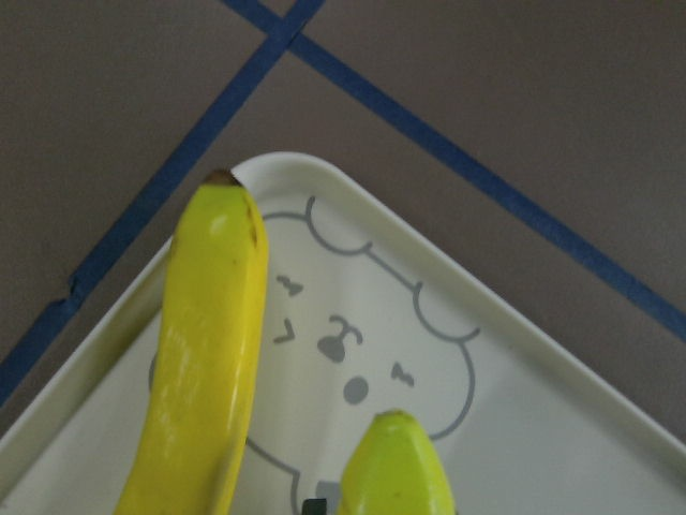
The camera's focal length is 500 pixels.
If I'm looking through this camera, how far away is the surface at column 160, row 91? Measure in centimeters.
roughly 20.5 centimeters
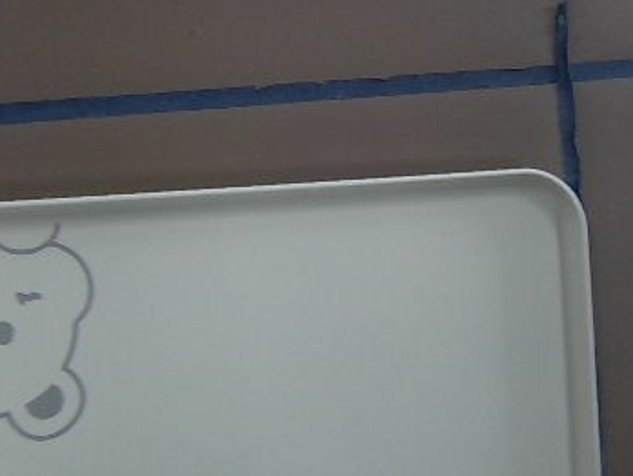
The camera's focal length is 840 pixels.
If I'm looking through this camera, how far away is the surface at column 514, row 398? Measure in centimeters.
roughly 44.9 centimeters
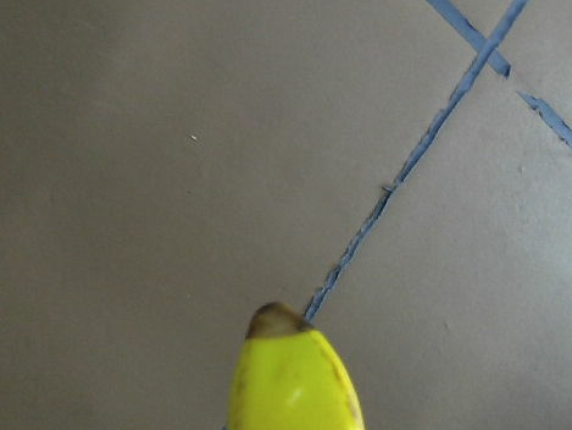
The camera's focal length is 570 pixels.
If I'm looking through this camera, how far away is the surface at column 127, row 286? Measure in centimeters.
roughly 33.2 centimeters
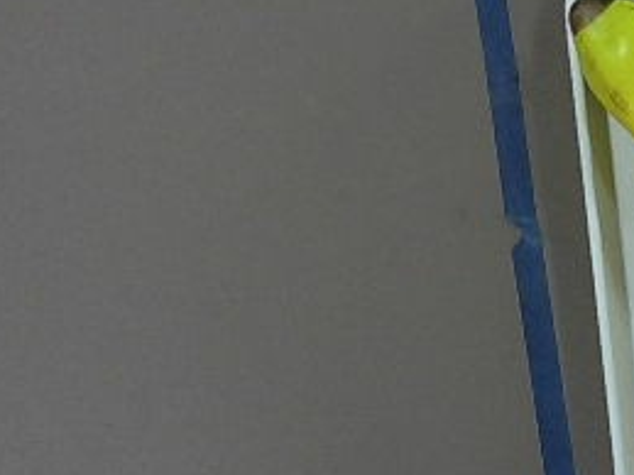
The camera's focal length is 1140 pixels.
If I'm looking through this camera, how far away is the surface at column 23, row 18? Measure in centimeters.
roughly 38.0 centimeters
